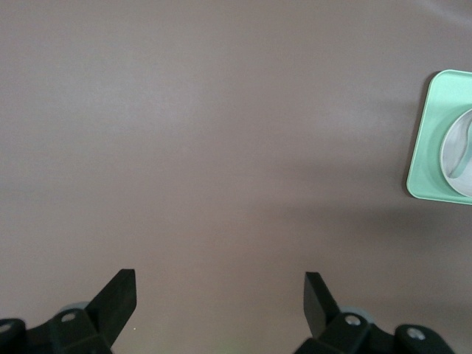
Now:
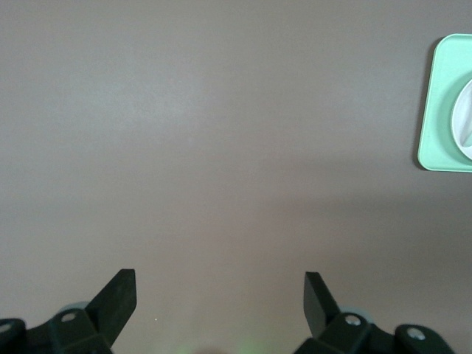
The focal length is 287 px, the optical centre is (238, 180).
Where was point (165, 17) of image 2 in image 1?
[169, 24]
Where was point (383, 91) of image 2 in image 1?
[378, 118]
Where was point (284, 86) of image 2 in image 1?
[283, 104]
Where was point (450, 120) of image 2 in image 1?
[439, 152]
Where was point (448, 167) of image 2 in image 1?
[433, 196]
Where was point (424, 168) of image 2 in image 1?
[411, 195]
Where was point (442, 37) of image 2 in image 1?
[437, 72]
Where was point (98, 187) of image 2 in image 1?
[85, 190]
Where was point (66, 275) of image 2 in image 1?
[43, 277]
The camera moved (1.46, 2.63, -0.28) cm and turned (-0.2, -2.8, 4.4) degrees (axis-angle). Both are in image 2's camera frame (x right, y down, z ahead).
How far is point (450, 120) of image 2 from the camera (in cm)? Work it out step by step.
Same point in image 1: (439, 152)
Lens distortion: small
With the camera's turn undone = (439, 152) rotated by (0.2, 2.8, -4.4) degrees = (458, 133)
Parallax in y = 133 - 120 = 13 px
Pixels from centre = 133 - 180 = -47 px
Depth = (focal length * move down - pixels from centre * move ahead) / parallax = (287 * 2.63 - (-47) * (-0.28)) / 13 = (754.81 - 13.16) / 13 = 741.65 / 13 = 57.0 cm
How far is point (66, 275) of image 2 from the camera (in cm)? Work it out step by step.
Same point in image 1: (43, 277)
Lens distortion: small
With the camera's turn undone = (43, 277) rotated by (0.2, 2.8, -4.4) degrees = (71, 287)
Parallax in y = 287 - 275 = 12 px
Pixels from centre = 287 - 180 = 107 px
Depth = (focal length * move down - pixels from centre * move ahead) / parallax = (287 * 2.63 - 107 * (-0.28)) / 12 = (754.81 - (-29.96)) / 12 = 784.77 / 12 = 65.4 cm
